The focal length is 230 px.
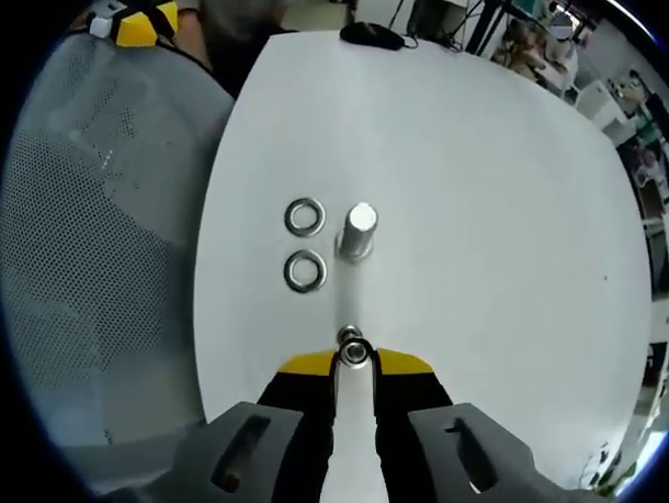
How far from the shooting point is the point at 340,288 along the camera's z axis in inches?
7.51

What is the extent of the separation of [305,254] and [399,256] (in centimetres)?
8.1

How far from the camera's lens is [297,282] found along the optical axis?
0.624ft

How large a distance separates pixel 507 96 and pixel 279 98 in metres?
0.402

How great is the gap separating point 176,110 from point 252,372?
29.2 cm

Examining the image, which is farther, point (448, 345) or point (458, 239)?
point (458, 239)

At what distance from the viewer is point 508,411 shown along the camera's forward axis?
0.521 feet

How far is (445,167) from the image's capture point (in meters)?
0.221

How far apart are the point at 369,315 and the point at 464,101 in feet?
1.071

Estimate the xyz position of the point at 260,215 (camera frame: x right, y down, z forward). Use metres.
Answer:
(-0.069, -0.033, 0.206)

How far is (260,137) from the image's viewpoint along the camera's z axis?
0.750ft

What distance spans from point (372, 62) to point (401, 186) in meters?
0.235

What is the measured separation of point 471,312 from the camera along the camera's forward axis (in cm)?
18.4

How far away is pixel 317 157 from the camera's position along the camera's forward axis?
221 millimetres

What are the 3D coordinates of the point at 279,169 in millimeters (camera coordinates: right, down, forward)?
(-56, -81, 218)

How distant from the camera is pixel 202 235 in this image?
20.3 cm

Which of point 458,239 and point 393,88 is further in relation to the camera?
point 393,88

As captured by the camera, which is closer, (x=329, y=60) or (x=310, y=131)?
(x=310, y=131)

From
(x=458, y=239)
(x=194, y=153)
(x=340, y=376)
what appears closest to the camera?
(x=340, y=376)

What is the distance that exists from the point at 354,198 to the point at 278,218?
0.072 meters

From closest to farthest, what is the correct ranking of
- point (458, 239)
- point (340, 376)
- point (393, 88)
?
point (340, 376) < point (458, 239) < point (393, 88)

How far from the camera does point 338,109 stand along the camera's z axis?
23.8 cm

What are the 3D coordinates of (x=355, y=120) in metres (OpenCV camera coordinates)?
(0.023, -0.149, 0.234)
